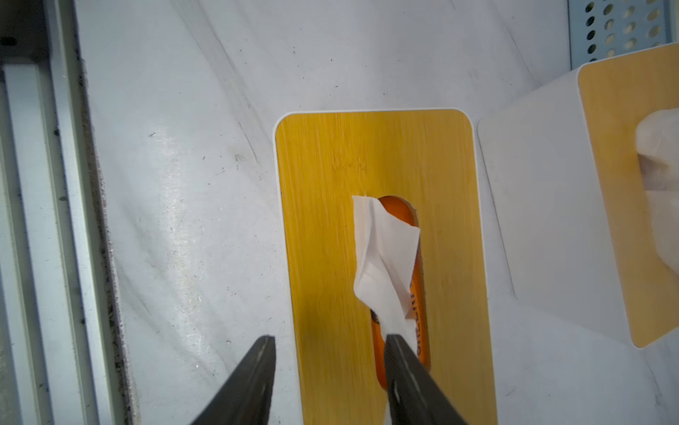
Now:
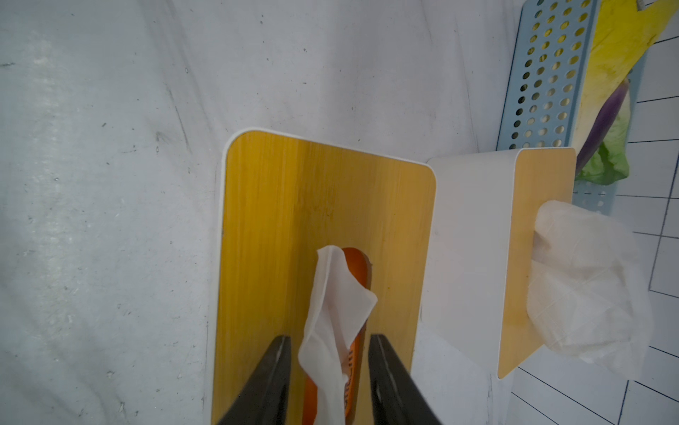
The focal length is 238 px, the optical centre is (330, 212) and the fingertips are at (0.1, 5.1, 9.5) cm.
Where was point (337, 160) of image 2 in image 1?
[361, 122]
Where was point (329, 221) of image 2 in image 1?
[364, 174]
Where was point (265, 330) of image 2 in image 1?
[325, 270]
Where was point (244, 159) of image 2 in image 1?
[288, 136]
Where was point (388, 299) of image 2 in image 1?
[442, 243]
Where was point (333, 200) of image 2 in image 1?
[364, 156]
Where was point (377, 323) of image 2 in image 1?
[434, 269]
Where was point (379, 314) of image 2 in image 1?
[434, 261]
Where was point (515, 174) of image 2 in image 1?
[581, 91]
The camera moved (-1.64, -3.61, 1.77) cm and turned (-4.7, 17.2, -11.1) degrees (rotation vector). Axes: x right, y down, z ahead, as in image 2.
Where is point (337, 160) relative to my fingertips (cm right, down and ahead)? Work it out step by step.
Match in image 1: (361, 122)
Lens distortion: small
With the camera's turn undone = (361, 122) rotated by (4.7, -17.2, 11.1) degrees = (309, 100)
Parallax in y = 100 - 160 = -60 px
Pixels from centre = 100 - 212 = -112 px
Depth = (focal length × move down - pixels from centre × move ahead) / parallax = (238 × (-3.61) - (-112) × 1.77) / (-60) = (-859.18 - (-198.24)) / (-60) = -660.94 / (-60) = 11.0 cm
Right of the camera ≈ 0.3 cm
Down from the camera ≈ -2.2 cm
From the fingertips = (right, down, depth) - fingertips = (0.3, -2.2, 11.0) - (0.1, 5.1, 9.5) = (0.2, -7.3, 1.5) cm
Is that point where the fingertips would close? no
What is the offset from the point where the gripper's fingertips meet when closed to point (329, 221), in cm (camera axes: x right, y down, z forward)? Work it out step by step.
Match in image 1: (364, 174)
Lens distortion: small
With the camera's turn undone = (364, 174) rotated by (4.7, -17.2, 11.1) degrees = (301, 154)
Parallax in y = 154 - 221 = -67 px
Pixels from centre = 154 - 212 = -58 px
Depth = (focal length × move down - pixels from centre × move ahead) / parallax = (238 × (-3.61) - (-58) × 1.77) / (-67) = (-859.18 - (-102.66)) / (-67) = -756.52 / (-67) = 11.3 cm
Right of the camera = (x - centre x) × depth / focal length = (329 - 330) × 11.3 / 238 = 0.0 cm
Down from the camera = (y - centre y) × depth / focal length = (221 - 212) × 11.3 / 238 = 0.4 cm
From the fingertips = (right, down, depth) - fingertips = (0.0, 0.4, 11.3) - (0.1, 5.1, 9.5) = (-0.1, -4.7, 1.8) cm
Is that point where the fingertips would close? no
